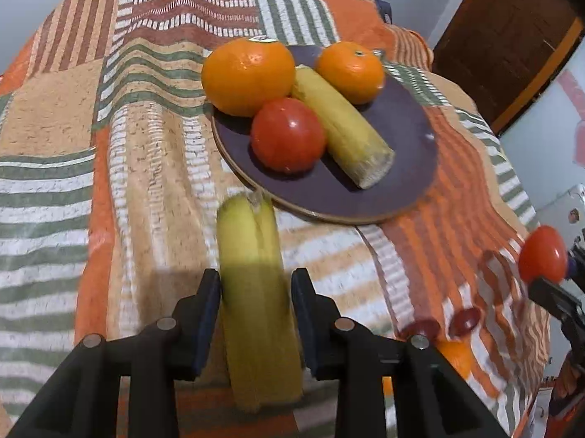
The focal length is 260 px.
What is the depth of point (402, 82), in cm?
23.8
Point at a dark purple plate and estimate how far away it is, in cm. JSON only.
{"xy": [407, 176], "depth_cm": 17.2}
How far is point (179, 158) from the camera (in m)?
0.160
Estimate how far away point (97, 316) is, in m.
0.117
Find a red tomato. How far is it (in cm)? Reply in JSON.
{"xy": [288, 135], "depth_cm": 14.0}
